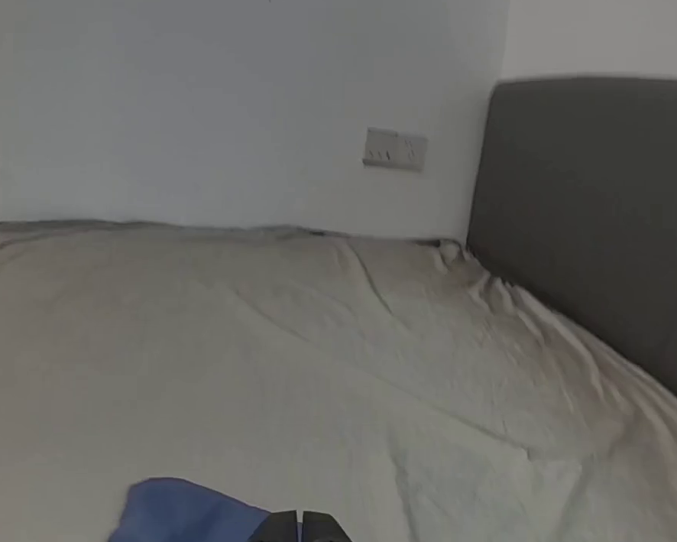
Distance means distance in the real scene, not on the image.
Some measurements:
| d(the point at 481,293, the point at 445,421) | 491 millimetres |
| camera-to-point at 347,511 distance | 323 millimetres |
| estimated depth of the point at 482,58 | 1131 millimetres |
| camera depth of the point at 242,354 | 542 millimetres |
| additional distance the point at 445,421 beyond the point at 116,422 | 80 millimetres |
